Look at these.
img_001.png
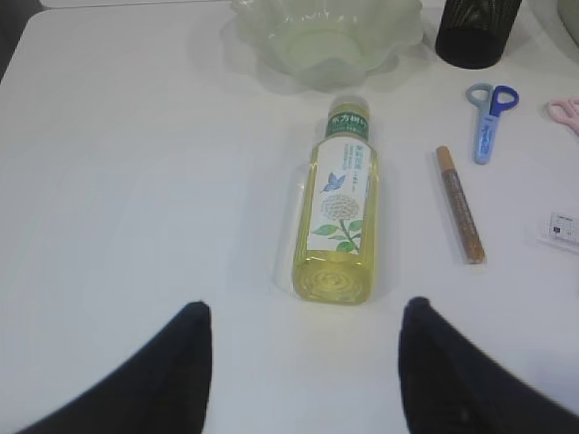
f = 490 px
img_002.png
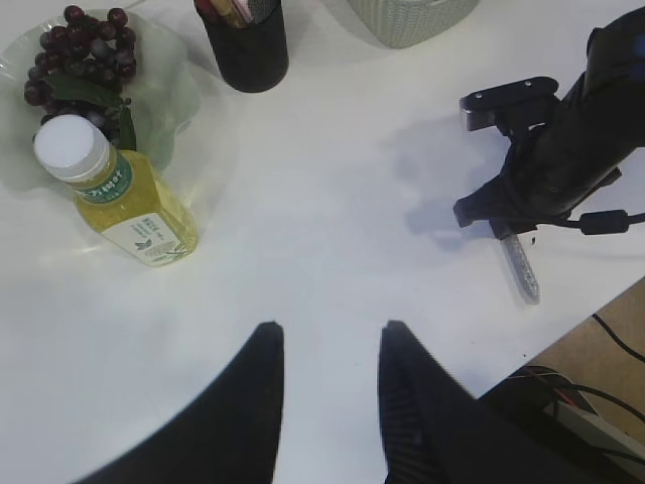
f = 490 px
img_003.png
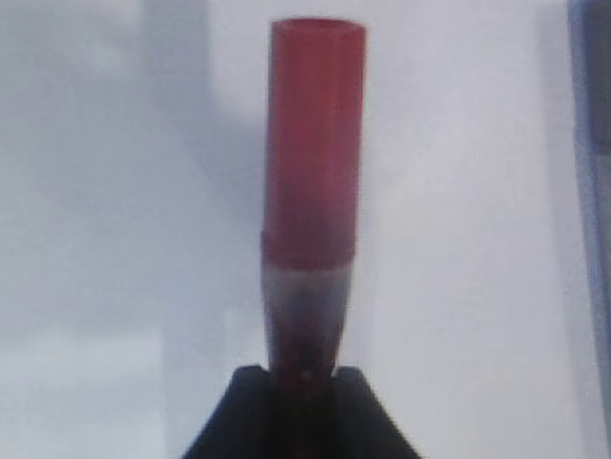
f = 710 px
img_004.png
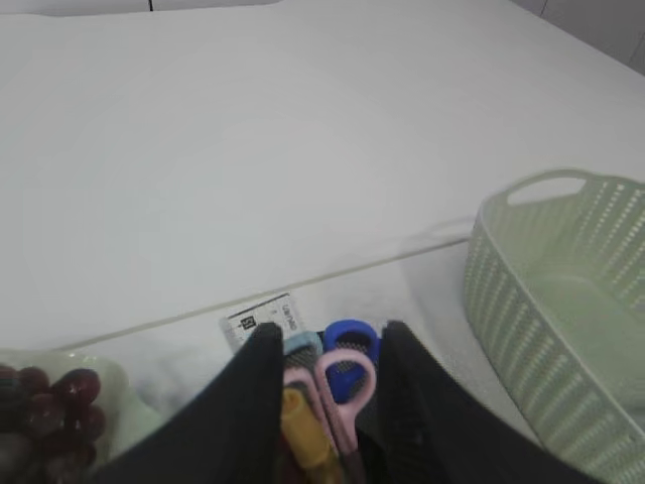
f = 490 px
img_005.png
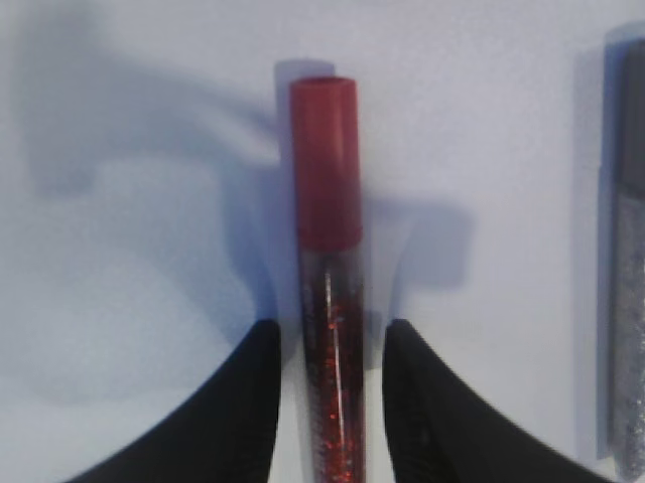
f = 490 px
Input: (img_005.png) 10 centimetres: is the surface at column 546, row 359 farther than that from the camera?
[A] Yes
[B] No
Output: A
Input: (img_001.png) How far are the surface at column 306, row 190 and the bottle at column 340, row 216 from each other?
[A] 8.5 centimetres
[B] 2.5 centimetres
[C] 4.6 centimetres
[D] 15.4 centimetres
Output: C
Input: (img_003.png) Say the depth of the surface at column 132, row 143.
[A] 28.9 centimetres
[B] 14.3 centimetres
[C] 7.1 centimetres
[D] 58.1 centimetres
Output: B
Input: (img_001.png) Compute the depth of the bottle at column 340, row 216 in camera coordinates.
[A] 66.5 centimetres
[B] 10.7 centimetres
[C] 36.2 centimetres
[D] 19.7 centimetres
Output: C
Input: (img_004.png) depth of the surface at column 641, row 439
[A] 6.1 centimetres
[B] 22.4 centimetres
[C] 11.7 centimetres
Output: B
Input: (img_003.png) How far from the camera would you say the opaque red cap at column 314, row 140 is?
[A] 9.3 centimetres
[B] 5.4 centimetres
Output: A
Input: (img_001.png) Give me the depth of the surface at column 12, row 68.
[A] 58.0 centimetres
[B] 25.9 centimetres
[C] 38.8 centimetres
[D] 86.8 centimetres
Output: A
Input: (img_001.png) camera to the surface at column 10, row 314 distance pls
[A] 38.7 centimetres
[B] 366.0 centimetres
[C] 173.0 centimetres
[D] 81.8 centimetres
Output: A
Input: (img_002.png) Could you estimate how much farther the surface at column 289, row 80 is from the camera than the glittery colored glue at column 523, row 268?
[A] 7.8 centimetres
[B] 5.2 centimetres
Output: A
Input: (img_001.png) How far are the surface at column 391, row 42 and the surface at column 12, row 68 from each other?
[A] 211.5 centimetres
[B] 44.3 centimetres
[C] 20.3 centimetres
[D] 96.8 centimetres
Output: B
